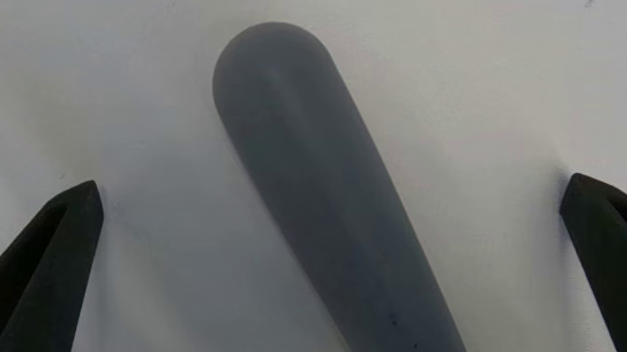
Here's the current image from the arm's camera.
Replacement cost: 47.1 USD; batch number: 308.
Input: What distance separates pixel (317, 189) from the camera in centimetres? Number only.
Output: 11.2
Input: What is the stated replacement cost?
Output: 47.1 USD.
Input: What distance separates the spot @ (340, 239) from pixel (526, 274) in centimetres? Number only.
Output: 4.7
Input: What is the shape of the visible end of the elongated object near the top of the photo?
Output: The visible end is rounded.
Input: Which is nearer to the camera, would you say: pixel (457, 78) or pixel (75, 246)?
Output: pixel (75, 246)
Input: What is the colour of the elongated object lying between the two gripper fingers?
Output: The elongated object is grey.
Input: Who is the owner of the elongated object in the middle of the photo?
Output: The photo cannot tell.
